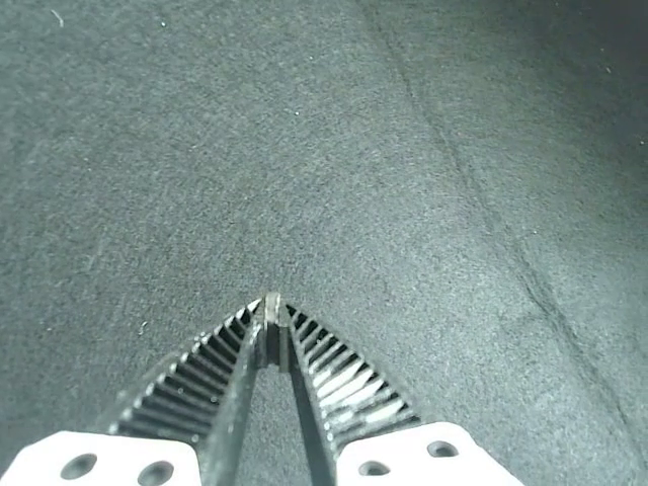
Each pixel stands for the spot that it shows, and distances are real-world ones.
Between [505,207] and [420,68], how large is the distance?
8.6cm

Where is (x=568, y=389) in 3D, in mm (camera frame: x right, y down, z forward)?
(103, 63, 189)

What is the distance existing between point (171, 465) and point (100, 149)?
0.141m

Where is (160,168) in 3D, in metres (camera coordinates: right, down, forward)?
(-0.061, -0.026, 0.181)

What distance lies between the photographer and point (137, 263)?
0.538 feet

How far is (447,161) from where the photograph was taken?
22.0 cm

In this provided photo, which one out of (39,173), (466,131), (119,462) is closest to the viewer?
(119,462)

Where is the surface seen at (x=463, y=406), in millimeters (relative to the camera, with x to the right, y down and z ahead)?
(56, 65, 175)

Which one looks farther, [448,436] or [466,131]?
[466,131]

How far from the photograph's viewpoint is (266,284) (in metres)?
0.174

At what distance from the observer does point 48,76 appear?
0.601 ft

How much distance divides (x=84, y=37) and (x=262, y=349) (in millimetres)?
160

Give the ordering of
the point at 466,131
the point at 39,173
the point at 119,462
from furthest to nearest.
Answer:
the point at 466,131, the point at 39,173, the point at 119,462

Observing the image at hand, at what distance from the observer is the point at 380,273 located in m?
0.189

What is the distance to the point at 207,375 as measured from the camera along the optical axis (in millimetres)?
98

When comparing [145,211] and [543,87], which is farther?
[543,87]

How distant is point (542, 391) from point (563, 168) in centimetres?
11.1

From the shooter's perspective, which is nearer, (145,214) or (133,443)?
(133,443)

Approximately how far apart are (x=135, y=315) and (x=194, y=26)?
0.446 feet

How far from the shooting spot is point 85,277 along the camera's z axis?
6.19 inches

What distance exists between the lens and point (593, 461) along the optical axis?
0.181 m

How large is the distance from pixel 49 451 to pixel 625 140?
0.287 meters

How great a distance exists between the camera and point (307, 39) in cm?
22.9
